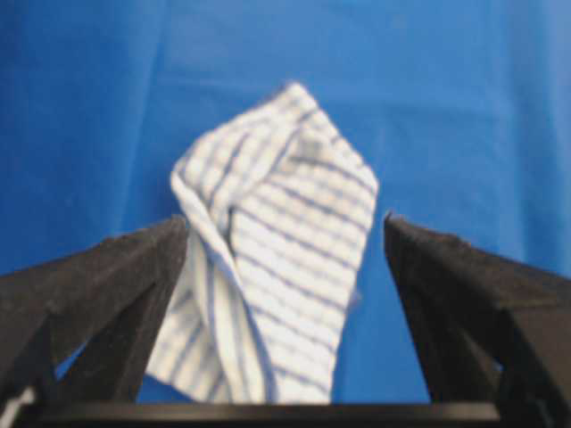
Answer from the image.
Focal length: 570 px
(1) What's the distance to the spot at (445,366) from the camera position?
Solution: around 12.7cm
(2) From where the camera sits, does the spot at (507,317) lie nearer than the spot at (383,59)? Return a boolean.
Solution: true
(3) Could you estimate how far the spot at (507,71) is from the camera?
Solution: around 45.5cm
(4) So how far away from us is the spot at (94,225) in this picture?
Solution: around 42.5cm
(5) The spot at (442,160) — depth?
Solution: around 43.0cm
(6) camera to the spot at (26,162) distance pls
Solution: around 45.2cm
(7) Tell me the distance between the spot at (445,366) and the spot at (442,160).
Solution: around 32.4cm
